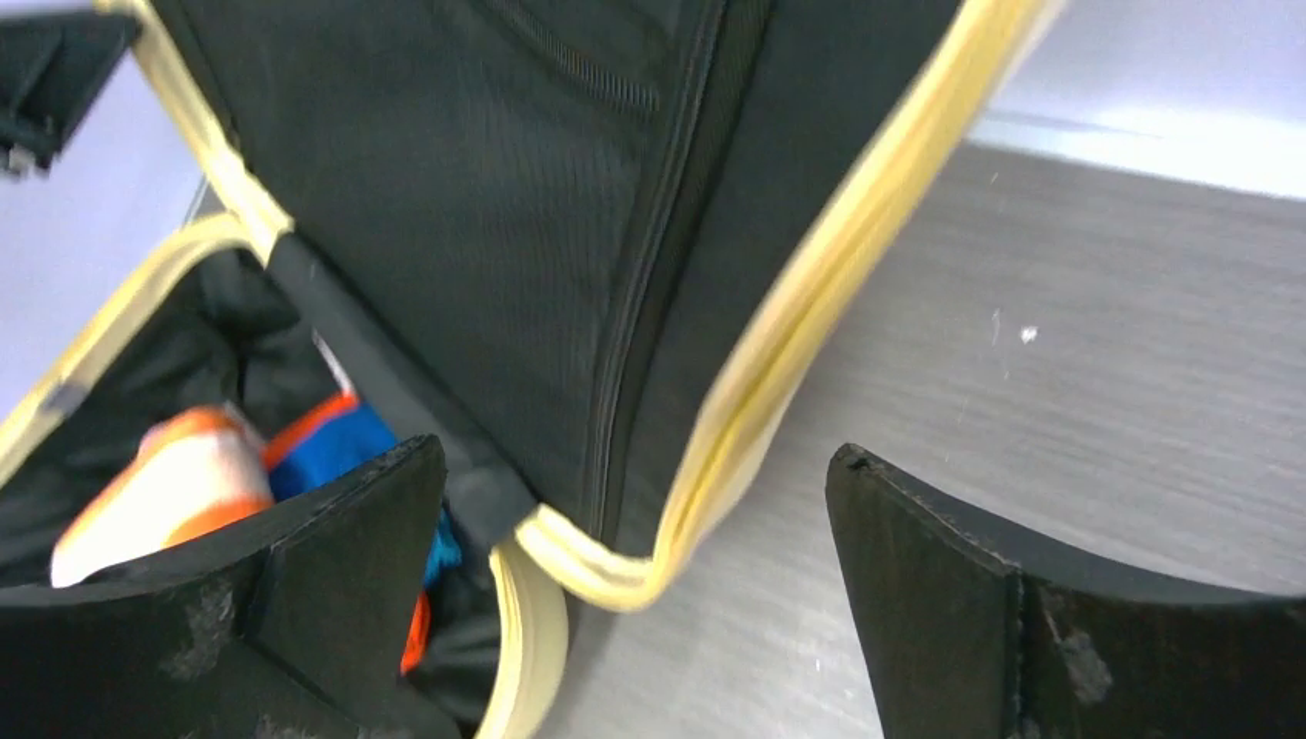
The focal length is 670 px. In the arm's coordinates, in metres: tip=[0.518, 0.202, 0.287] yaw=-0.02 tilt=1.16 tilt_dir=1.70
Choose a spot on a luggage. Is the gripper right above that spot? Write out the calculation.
Luggage: at (524, 177)
Spot straight below the gripper: (713, 490)
Offset right in the picture ≈ -0.051 m
Offset up in the picture ≈ 0.102 m
Picture right, in the arm's axes = (cos(yaw), sin(yaw)) = (cos(-0.02), sin(-0.02)) = (1.000, -0.020)
Picture up, in the arm's axes = (-sin(yaw), cos(yaw)) = (0.020, 1.000)
Move = offset right · picture right + offset up · picture up = -0.051 · (1.000, -0.020) + 0.102 · (0.020, 1.000) = (-0.049, 0.103) m
New position = tip + move = (0.518, 0.202) + (-0.049, 0.103) = (0.469, 0.305) m
Length of the move = √((-0.049)² + 0.103²) = 0.114 m
Lined up (within 0.02 m)? 0.114 ≥ 0.02, so no
